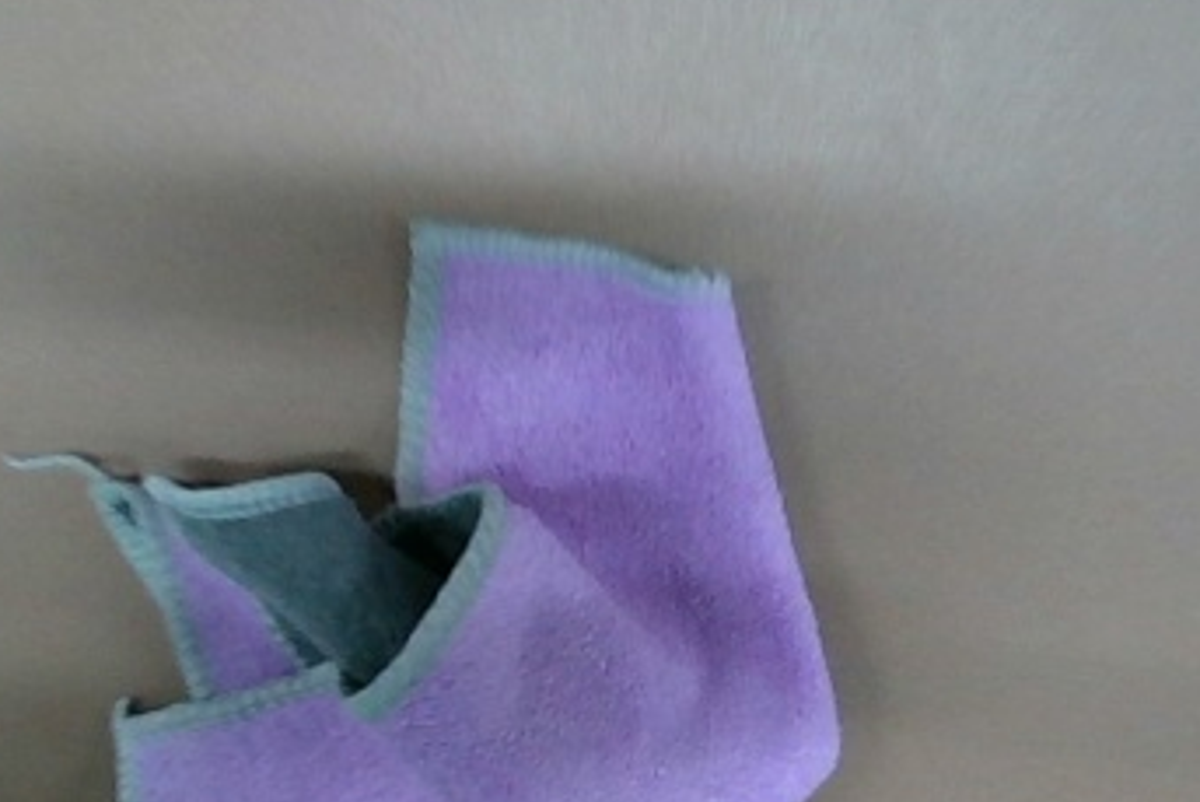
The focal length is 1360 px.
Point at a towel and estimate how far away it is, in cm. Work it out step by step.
Position in the image: (498, 709)
Edges: (175, 650), (782, 514)
Size in pixels = √((782 - 175)² + (650 - 514)²) = 622 px
Real size ≈ 13.2 cm
Depth = focal length × real size / size in pixels = 1360 × 13.2 / 622 = 28.9 cm
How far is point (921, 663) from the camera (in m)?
0.290
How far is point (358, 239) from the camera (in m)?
0.274
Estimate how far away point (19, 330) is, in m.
0.278
